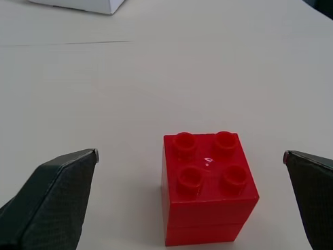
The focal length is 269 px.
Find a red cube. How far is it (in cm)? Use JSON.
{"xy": [208, 187], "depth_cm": 10.0}
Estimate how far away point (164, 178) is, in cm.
11.7
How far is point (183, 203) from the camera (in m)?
0.096
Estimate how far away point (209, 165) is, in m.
0.108
